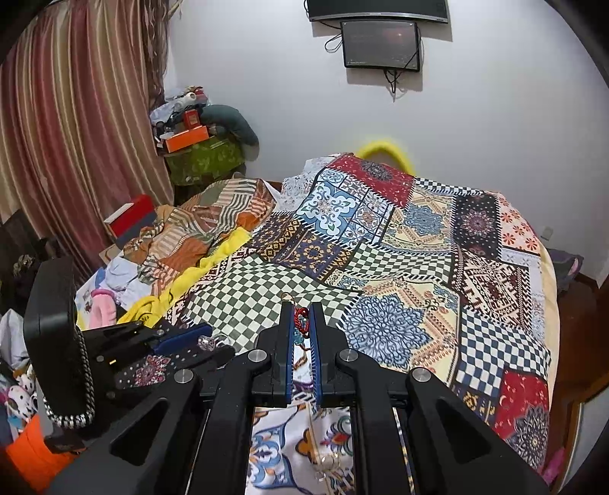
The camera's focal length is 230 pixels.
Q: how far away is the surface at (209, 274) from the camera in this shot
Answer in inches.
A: 18.6 in
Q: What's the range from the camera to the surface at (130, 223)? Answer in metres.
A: 0.975 m
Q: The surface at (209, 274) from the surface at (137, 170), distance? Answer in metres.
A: 1.505 m
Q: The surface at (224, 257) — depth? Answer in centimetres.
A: 54.2 cm
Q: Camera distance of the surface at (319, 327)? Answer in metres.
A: 0.097 m
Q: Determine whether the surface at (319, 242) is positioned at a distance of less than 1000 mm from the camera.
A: Yes
